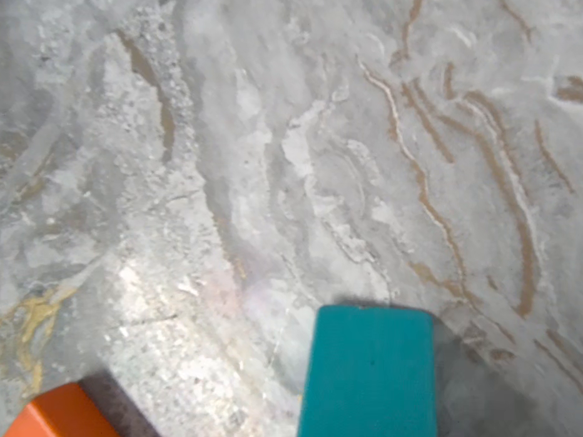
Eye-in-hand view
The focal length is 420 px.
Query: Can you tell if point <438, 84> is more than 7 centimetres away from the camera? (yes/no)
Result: yes
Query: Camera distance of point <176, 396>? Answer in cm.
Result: 12.3
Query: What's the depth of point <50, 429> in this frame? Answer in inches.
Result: 4.8
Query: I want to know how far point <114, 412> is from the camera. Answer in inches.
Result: 5.2
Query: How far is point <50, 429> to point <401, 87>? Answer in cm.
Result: 12.4
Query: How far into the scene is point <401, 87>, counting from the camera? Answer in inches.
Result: 4.1
